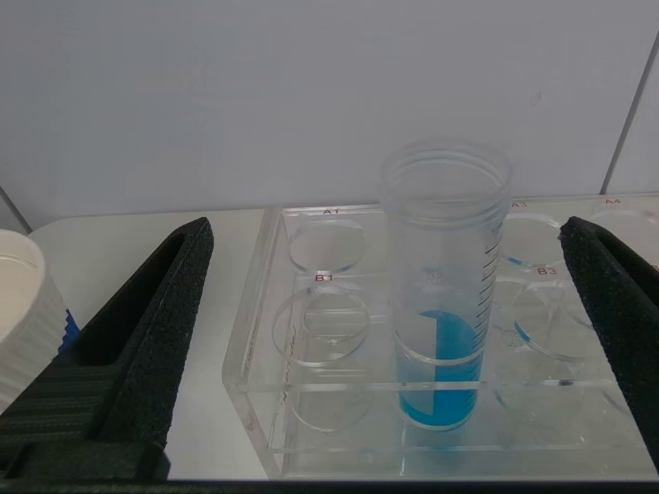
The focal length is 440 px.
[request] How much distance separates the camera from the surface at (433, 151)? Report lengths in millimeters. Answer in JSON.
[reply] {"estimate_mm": 273}
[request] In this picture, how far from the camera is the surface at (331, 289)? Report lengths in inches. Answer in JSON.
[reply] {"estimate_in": 8.2}
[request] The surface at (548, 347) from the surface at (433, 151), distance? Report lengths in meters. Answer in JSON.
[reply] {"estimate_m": 0.139}
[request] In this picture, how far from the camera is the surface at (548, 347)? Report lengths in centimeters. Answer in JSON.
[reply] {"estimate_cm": 18.2}
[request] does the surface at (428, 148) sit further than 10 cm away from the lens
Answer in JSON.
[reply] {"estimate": true}
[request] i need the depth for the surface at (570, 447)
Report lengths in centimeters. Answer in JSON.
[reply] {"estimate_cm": 17.7}
